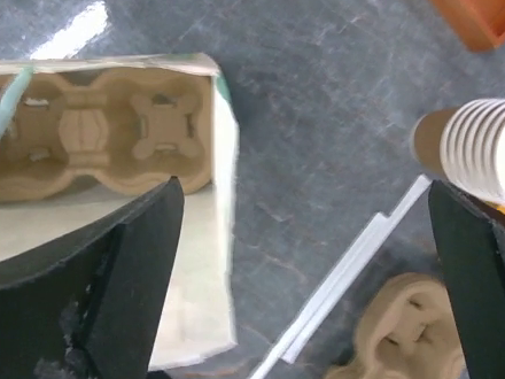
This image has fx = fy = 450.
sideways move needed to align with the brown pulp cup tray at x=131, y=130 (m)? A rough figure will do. left 0.15
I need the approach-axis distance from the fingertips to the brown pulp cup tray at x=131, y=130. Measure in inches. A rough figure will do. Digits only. 7
